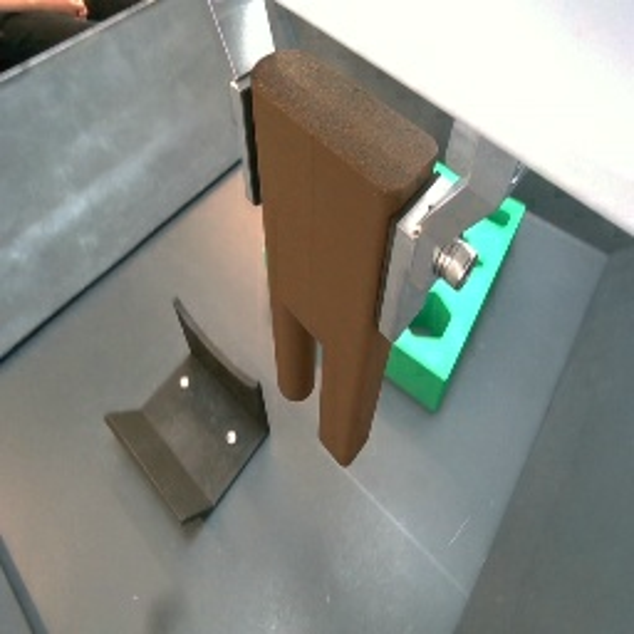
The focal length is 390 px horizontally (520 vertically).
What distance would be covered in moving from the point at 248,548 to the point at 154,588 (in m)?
0.084

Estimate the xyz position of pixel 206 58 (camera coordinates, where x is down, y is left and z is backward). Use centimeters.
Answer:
(-30.5, 16.1, -60.2)

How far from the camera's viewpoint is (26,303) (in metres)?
0.464

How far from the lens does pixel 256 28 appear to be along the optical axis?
13.1 centimetres

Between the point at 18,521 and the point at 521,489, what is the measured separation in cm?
46.9

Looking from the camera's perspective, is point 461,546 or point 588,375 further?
point 588,375

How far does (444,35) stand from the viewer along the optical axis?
72 mm

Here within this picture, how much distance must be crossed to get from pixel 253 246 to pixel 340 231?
0.419m

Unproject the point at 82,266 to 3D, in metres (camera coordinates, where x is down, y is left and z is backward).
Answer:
(-0.049, 0.293, -0.496)

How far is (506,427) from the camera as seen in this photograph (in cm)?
38.9

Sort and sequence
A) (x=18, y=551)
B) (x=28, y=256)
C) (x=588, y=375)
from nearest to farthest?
(x=18, y=551) → (x=588, y=375) → (x=28, y=256)

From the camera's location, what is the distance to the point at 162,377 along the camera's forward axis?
0.433m

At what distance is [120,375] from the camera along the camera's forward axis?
438 mm

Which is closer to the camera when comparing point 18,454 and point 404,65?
point 404,65

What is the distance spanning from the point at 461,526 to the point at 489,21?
0.350 metres

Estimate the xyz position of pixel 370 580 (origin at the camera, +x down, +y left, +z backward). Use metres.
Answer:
(0.170, -0.052, -0.329)

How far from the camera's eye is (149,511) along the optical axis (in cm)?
36.4

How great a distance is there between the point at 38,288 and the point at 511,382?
55.9 centimetres

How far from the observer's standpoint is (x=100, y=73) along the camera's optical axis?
1.717 feet

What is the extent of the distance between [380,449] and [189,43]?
0.527 metres

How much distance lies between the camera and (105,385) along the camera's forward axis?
0.432 m

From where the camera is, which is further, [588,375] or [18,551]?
[588,375]

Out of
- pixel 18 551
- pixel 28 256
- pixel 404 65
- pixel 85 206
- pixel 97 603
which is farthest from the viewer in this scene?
pixel 85 206
